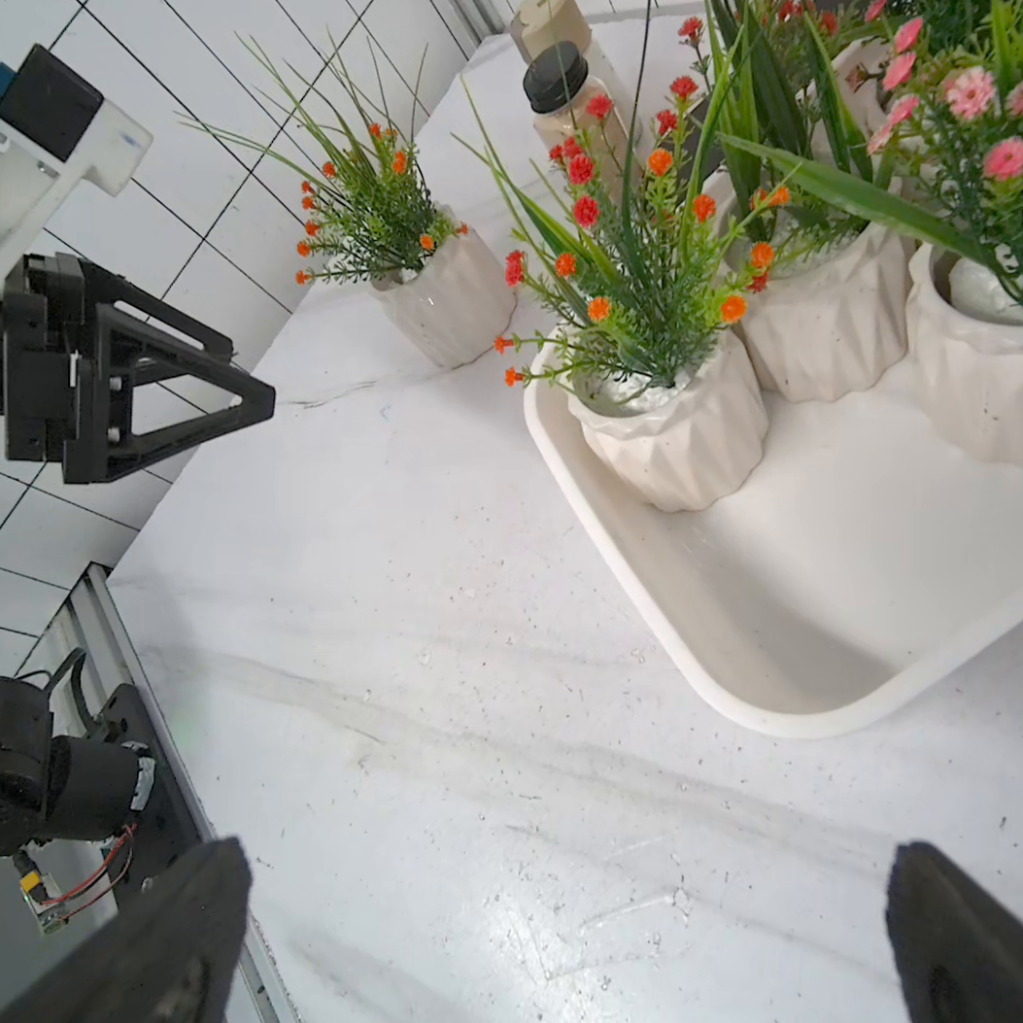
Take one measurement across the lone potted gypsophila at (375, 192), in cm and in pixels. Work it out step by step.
Actual size ≈ 9.2 cm
Edge pixels: (298, 242), (419, 165)
Size in the image = sqrt((419 - 298)^2 + (242 - 165)^2) = 143 px
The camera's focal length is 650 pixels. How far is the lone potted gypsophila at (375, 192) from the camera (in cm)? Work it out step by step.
Distance = focal length * actual size / size in the image = 650 * 9.2 / 143 = 41.8 cm
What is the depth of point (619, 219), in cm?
26.8
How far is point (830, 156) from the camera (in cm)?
28.5
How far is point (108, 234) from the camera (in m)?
0.637
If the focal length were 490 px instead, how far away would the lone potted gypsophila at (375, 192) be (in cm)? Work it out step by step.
Distance = focal length * actual size / size in the image = 490 * 9.2 / 143 = 31.5 cm
